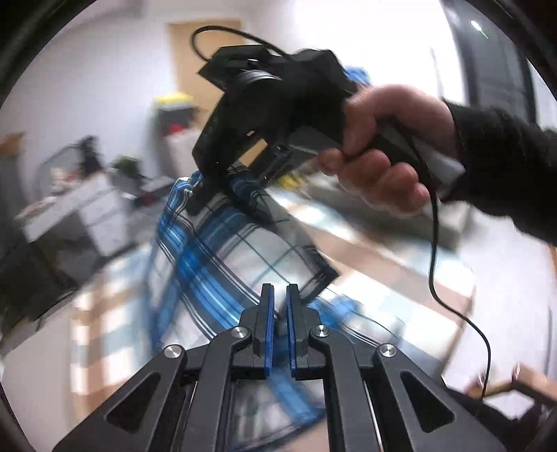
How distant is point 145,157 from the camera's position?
5.405 feet

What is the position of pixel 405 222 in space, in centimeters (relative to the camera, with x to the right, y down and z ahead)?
(30.6, -3.6, 45.3)

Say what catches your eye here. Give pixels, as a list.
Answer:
- large plaid garment [222,264]

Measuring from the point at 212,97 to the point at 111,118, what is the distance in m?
1.082

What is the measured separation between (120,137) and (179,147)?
2.187 feet

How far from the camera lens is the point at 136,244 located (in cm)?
134.9

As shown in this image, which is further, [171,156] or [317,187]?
[171,156]

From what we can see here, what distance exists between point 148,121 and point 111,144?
16.11 inches

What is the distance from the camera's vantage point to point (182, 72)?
151.9 centimetres

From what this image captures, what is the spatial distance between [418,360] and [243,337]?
0.296 m

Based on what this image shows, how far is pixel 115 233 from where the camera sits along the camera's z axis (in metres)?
1.377

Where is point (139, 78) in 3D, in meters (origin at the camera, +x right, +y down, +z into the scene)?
(-1.299, -1.484, 1.264)

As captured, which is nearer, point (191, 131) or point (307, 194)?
point (307, 194)

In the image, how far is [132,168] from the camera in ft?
4.902

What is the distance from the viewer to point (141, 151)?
1597mm

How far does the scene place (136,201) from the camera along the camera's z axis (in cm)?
137.7

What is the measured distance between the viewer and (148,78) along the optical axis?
1.323 meters

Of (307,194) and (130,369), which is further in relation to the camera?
(307,194)
